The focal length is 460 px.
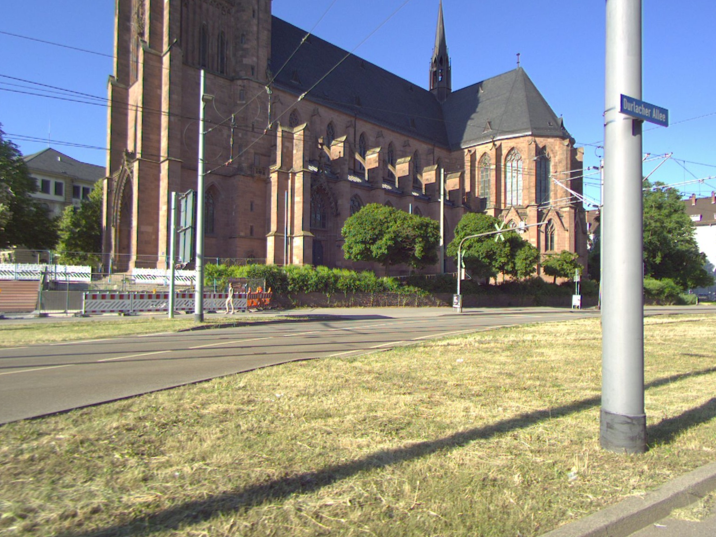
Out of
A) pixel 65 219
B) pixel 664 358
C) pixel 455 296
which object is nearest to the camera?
pixel 664 358

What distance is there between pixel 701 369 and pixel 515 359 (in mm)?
3270

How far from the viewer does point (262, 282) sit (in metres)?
30.6

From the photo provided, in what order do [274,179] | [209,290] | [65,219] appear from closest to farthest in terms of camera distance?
1. [209,290]
2. [274,179]
3. [65,219]

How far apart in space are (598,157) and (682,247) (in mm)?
94717

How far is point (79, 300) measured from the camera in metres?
24.9

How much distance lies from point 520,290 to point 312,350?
1500 inches

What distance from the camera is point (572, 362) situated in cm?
988

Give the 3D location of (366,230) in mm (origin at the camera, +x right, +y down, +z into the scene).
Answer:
(617, -2647, 33812)

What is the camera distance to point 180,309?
80.0ft

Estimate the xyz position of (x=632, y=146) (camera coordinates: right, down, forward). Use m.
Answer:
(2.41, -1.03, 4.17)

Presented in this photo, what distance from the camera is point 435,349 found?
39.3 ft

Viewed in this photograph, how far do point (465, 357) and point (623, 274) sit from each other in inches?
270

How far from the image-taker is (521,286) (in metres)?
45.8

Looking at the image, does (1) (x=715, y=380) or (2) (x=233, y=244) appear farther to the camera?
(2) (x=233, y=244)

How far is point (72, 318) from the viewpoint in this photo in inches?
692

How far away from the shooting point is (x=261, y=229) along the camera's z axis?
44.5 meters

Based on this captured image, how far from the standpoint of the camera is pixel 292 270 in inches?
1264

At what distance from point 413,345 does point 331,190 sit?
1357 inches

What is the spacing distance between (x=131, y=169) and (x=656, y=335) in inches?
1501

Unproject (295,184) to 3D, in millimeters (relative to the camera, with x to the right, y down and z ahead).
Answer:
(-5846, -7454, 42099)

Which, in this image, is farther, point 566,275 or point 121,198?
point 566,275

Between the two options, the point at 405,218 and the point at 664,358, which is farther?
the point at 405,218
